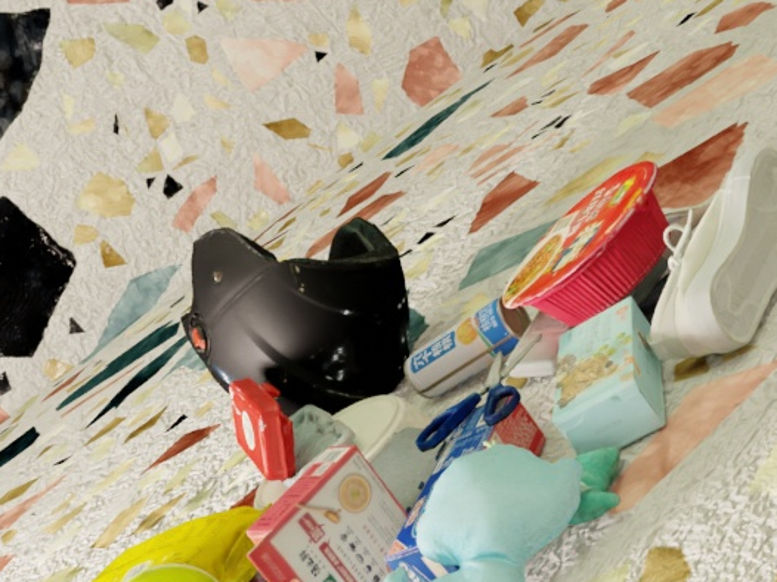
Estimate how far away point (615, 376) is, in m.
1.087
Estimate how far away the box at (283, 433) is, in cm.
133.4
